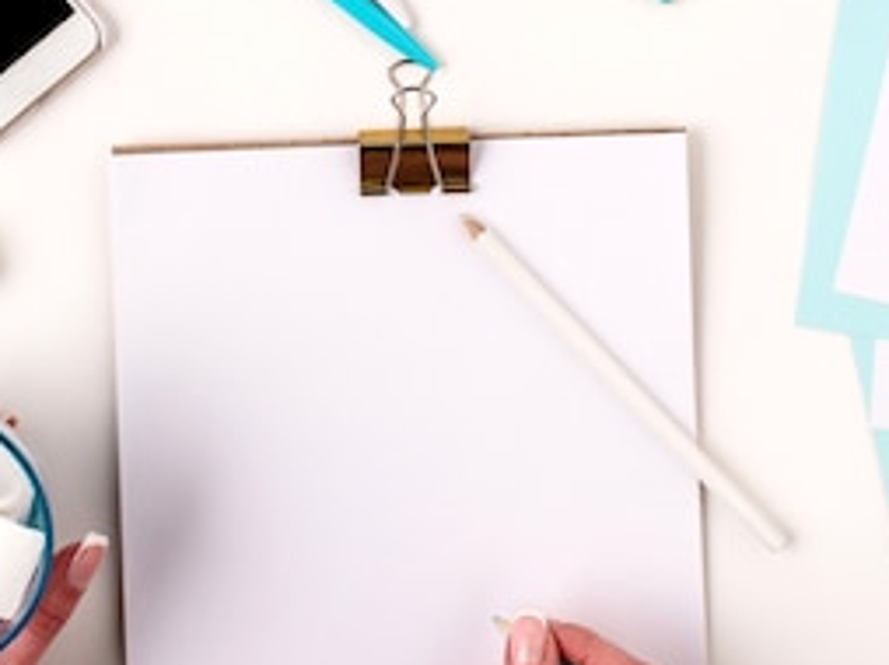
> Quick one: depth of the white pencil seen at [624, 383] in millimeters? Just the number.
1110
> Along the viewing direction, how far away is pixel [75, 449] in millimeters? Just the number.
1121
> the depth at pixel [750, 337] in millimeters? Just the number.
1127
